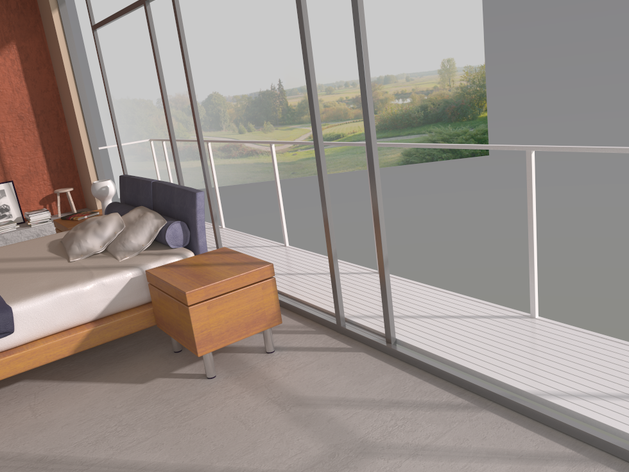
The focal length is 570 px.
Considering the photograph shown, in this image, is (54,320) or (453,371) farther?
(54,320)

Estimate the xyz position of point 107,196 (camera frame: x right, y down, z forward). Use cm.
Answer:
(-195, -37, 538)

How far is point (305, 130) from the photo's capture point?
2375 centimetres

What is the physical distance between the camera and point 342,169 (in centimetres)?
2409

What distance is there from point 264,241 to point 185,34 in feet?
64.6

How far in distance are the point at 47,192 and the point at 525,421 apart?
6891mm

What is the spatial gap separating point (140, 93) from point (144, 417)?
74.8 ft

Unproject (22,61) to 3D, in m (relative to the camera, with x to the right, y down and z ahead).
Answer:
(-3.67, -2.19, 7.18)

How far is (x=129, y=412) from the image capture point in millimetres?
3033

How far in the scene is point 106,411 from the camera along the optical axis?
3.08m

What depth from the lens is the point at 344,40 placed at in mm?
22692

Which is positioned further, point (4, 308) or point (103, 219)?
point (103, 219)

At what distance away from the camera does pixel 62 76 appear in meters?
7.13

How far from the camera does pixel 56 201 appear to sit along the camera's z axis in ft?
25.1

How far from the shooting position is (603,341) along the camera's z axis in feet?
9.74

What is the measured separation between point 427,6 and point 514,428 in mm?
22252

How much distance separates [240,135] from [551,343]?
72.0 ft

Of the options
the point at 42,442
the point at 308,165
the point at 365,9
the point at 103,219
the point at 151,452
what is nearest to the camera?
the point at 151,452

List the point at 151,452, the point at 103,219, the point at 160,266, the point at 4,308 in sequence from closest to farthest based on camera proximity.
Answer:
the point at 151,452
the point at 4,308
the point at 160,266
the point at 103,219

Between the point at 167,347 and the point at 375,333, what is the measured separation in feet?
4.55

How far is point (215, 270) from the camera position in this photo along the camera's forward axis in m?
3.37

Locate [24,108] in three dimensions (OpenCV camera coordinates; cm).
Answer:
(-369, -162, 727)

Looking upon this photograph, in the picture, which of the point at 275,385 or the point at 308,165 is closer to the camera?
the point at 275,385
